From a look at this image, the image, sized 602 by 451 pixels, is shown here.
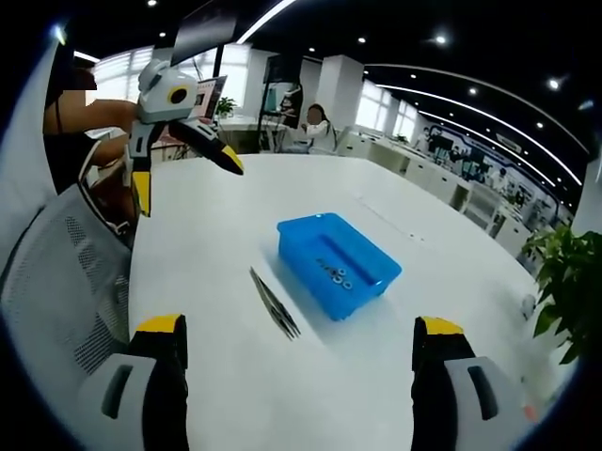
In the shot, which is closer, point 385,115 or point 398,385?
point 398,385

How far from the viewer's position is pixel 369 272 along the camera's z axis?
12.29 inches

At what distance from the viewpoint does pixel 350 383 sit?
0.165 m

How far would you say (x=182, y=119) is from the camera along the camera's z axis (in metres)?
0.206

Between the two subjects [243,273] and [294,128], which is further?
[294,128]

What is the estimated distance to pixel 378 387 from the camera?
161mm

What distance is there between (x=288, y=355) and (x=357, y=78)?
15.458 feet

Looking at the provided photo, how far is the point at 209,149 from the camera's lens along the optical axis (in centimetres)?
24.2

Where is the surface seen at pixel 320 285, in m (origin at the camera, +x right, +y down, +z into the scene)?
(0.021, 0.070, 0.244)

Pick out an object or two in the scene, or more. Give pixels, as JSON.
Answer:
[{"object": "chair", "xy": [67, 292]}]

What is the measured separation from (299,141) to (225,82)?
1.870 meters

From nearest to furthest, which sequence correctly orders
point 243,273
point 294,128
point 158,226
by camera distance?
point 243,273 < point 158,226 < point 294,128

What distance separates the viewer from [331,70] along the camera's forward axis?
3.095m

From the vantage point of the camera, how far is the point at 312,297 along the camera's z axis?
0.264 m

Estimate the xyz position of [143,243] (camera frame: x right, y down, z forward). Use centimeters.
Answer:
(-28.4, 2.5, 26.9)

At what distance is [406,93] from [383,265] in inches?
234.98

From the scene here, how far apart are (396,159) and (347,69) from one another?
7.337 ft

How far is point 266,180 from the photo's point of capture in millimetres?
581
